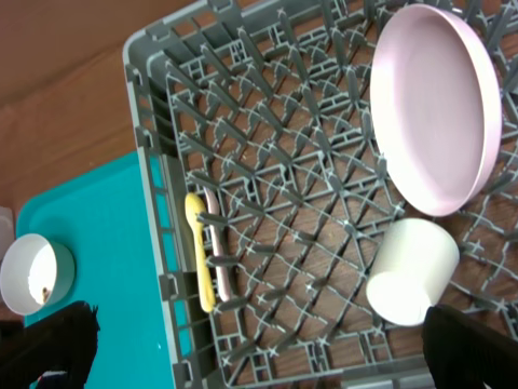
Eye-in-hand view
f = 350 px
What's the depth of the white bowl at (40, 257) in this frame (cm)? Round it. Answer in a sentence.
Its depth is about 57 cm.

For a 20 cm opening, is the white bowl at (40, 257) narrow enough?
Yes.

